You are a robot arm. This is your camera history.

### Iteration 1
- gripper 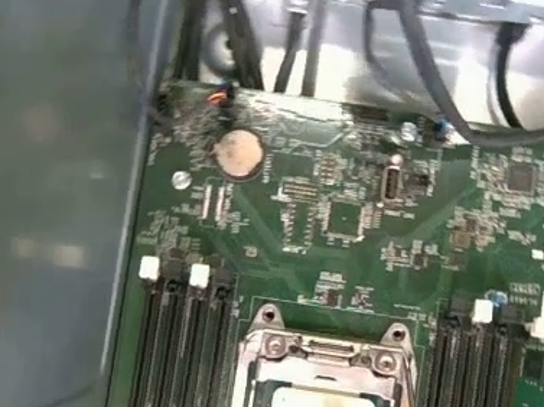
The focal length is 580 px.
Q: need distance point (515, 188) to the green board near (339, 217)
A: 7.8 cm

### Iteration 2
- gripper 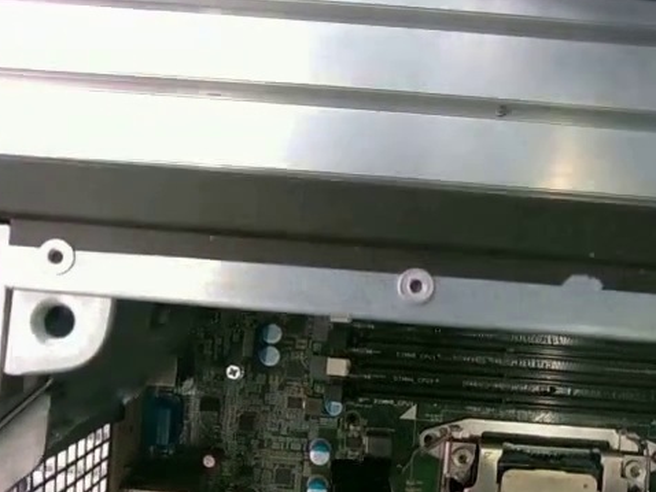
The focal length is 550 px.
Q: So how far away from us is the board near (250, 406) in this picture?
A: 21.9 cm
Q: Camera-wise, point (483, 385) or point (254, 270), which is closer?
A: Point (254, 270)
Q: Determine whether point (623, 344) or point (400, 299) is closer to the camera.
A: Point (400, 299)
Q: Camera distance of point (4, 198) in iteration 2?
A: 7.6 cm

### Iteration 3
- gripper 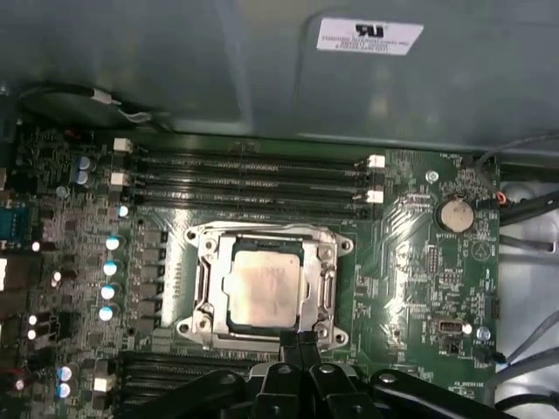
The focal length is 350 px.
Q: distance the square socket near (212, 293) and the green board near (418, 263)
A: 12.6 cm

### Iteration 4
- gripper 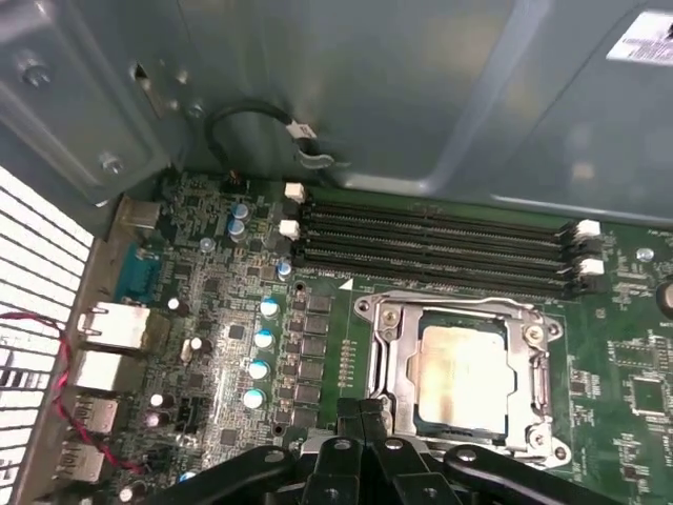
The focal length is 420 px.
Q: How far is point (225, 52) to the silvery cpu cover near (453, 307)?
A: 14.7 cm
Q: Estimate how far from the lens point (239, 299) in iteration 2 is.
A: 7.5 cm
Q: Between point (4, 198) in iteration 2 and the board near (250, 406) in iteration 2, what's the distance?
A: 16.1 cm
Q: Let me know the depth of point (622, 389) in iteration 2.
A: 21.6 cm
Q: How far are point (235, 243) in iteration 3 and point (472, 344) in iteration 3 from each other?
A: 15.7 cm
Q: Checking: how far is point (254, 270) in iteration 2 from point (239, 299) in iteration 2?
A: 0.5 cm
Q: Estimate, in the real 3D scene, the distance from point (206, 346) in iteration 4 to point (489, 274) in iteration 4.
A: 14.1 cm
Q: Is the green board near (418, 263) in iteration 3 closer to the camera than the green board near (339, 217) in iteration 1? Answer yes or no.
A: Yes
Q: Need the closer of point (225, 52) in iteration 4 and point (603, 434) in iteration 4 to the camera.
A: Point (225, 52) in iteration 4
